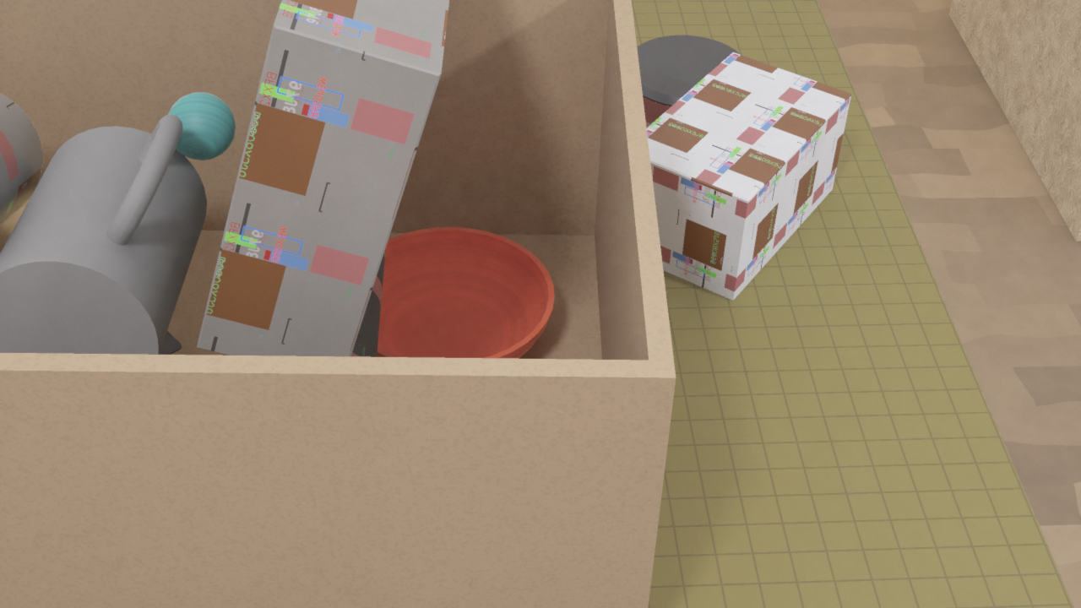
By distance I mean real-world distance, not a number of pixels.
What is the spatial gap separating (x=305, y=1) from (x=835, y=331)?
374 millimetres

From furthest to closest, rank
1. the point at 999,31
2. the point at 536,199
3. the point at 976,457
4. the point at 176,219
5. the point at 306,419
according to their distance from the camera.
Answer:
the point at 999,31 → the point at 536,199 → the point at 976,457 → the point at 176,219 → the point at 306,419

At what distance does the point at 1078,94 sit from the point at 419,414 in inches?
60.43

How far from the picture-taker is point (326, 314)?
1.792 feet

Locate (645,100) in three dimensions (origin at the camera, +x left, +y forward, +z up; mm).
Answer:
(-66, 870, 127)

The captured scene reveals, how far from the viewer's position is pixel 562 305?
760mm

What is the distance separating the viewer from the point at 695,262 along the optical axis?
770 mm

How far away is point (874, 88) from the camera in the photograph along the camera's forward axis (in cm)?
209.2

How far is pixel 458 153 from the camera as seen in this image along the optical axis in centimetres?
76.8

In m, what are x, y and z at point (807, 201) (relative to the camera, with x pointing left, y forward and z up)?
(-0.157, 0.816, 0.060)

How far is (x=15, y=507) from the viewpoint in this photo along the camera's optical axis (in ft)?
1.703

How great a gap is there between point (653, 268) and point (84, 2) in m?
0.358

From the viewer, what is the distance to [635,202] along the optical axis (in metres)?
0.553

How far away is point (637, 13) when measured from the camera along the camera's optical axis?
1.010m

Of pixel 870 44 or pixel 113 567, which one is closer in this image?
pixel 113 567

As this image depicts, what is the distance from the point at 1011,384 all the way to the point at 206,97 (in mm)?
1209

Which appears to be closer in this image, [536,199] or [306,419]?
[306,419]

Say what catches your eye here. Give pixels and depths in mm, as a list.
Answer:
- bowl (461, 295): 755 mm
- ball (203, 126): 639 mm
